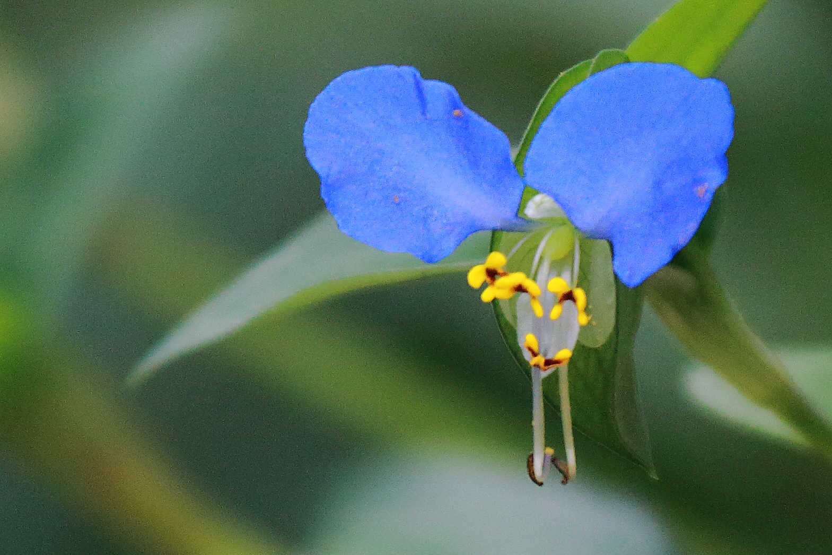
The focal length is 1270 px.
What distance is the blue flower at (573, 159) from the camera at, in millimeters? 63 mm
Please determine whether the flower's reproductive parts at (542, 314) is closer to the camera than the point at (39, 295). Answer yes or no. yes
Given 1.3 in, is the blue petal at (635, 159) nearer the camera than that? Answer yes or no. no
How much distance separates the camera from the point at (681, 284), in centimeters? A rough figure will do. 7 cm
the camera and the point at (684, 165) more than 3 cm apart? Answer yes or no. yes
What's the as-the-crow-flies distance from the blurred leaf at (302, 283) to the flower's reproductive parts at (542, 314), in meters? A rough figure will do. 0.02 m
